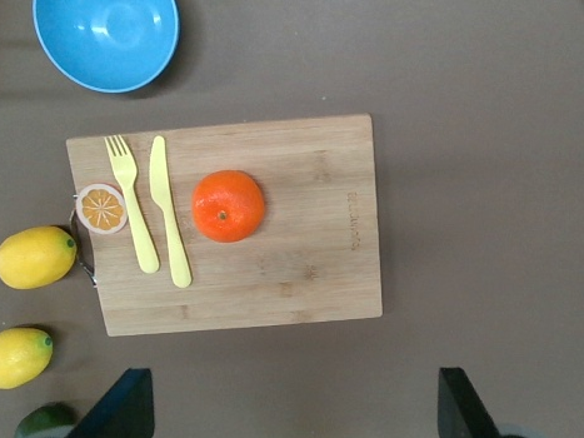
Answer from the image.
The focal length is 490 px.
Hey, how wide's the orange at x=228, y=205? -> 7.3 centimetres
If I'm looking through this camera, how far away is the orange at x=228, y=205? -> 48.1 centimetres
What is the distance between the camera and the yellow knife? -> 52.6 centimetres
